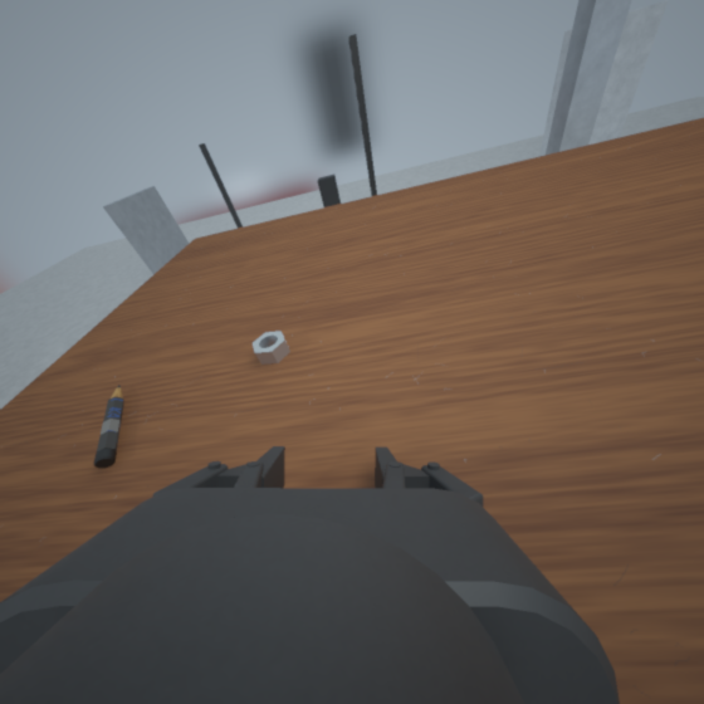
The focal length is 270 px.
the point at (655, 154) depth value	391mm
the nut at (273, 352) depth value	218mm
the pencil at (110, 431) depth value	194mm
